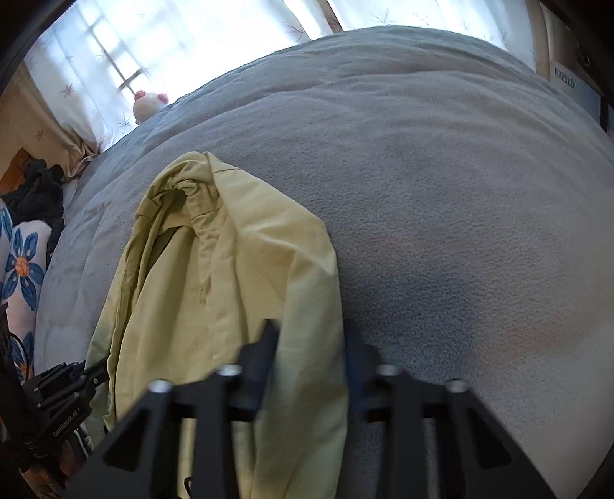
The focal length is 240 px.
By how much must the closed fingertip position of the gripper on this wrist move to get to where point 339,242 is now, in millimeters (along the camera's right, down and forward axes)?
(17, -49, 6)

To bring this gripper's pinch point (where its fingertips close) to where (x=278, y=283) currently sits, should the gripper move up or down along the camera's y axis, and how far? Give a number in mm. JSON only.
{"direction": "up", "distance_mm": 27}

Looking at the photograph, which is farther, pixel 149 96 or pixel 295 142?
pixel 149 96

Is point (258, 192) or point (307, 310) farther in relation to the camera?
point (258, 192)

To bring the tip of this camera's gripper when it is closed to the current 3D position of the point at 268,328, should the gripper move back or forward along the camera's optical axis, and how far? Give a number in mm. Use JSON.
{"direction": "back", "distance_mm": 34}

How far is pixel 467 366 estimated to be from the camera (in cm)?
8.9

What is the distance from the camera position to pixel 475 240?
0.11m

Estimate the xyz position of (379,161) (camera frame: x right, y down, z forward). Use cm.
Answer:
(5.1, -7.4, 15.2)

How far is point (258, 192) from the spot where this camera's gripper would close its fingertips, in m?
0.08

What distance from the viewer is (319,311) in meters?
0.09

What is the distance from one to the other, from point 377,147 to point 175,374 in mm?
212

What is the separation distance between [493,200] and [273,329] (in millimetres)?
155

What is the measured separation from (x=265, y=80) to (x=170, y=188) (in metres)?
0.31

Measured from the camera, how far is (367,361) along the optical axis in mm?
78

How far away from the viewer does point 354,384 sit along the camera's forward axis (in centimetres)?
7.5

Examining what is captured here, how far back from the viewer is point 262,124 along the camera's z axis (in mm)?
216

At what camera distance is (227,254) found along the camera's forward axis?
13.3cm

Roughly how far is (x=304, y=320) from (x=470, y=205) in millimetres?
123

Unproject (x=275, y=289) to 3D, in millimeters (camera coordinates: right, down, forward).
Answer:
(-16, 12, 111)

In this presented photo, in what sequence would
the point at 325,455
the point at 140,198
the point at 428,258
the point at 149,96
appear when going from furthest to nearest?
the point at 149,96, the point at 140,198, the point at 428,258, the point at 325,455

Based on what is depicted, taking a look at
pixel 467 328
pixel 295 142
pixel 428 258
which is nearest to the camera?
pixel 467 328

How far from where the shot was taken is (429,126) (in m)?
0.16

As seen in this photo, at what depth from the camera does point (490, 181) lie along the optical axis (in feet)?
0.40

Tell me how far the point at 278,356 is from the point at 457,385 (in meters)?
0.07

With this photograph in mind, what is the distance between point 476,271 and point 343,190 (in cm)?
9.8

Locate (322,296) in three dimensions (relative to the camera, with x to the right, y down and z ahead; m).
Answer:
(0.006, 0.013, 0.094)

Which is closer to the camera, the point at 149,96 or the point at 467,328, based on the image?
the point at 467,328
